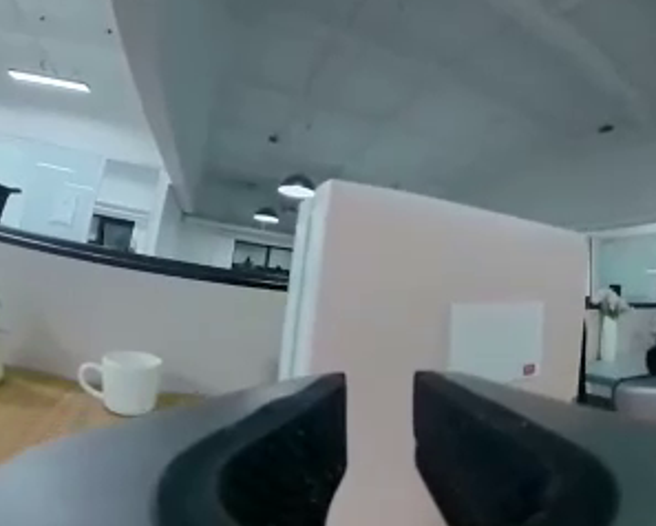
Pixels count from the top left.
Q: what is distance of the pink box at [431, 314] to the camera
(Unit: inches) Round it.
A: Approximately 8 in.
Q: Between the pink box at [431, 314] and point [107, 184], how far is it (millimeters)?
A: Approximately 5274 mm.
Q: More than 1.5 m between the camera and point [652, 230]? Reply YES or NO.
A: YES.
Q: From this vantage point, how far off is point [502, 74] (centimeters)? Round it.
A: Approximately 287 cm.
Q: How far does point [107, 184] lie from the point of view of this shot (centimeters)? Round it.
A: Approximately 426 cm.
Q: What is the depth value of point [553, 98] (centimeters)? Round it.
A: Approximately 302 cm.
